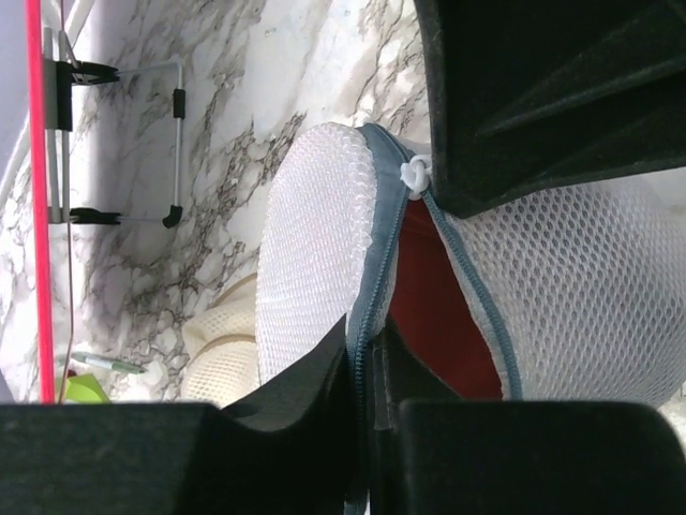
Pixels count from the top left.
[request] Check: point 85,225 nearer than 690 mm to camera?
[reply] Yes.
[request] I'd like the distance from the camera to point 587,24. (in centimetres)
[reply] Along the camera's viewing axis, point 587,24 is 7.4 cm out.
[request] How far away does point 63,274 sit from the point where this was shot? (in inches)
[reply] Point 63,274 is at a depth of 22.5 in.
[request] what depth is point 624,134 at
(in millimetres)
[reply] Along the camera's viewing axis, point 624,134 is 89 mm out.
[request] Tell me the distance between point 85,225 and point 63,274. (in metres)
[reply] Straight-line distance, point 85,225 to point 63,274: 0.070 m.
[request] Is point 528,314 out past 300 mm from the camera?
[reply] No.
